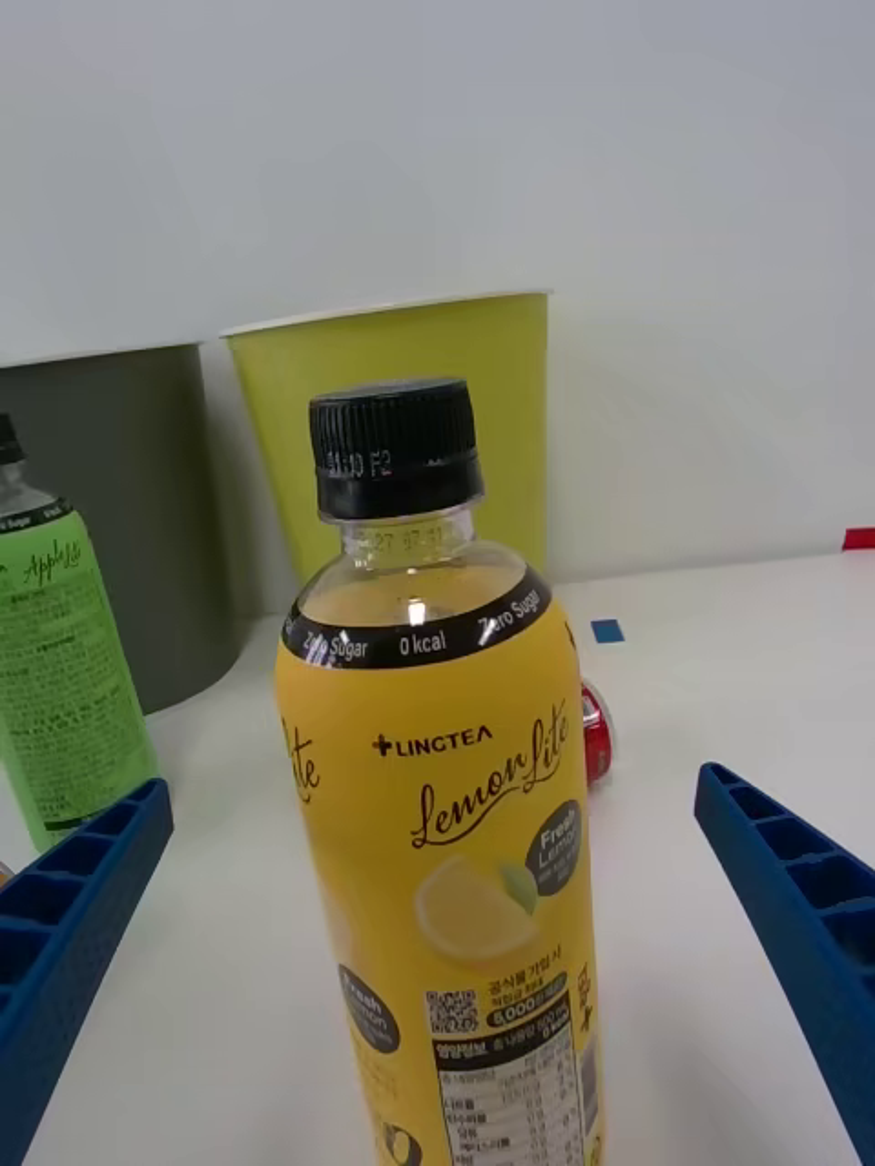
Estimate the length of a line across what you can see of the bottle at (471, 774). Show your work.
Real size ≈ 5.7 cm
Endpoints: (298, 787), (584, 767)
Size in the image = √((584 - 298)² + (787 - 767)²) = 287 px
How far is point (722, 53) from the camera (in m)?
0.463
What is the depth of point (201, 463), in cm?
48.0
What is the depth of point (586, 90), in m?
0.470
